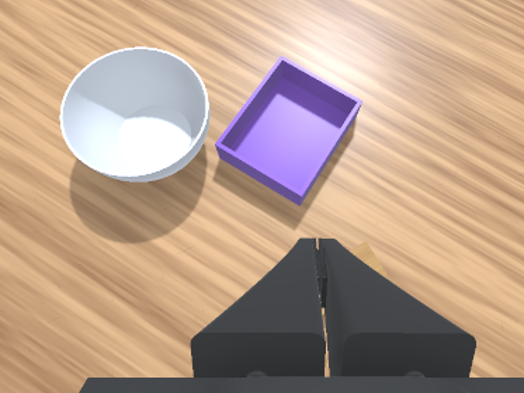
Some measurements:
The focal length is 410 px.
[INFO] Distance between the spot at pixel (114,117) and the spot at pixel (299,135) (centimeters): 15.4 centimeters
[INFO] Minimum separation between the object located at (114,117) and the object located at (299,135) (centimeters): 0.8 centimeters
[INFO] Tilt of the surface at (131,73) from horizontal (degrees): 70°
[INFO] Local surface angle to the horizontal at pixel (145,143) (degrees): 0°
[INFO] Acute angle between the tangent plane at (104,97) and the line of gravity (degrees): 26°
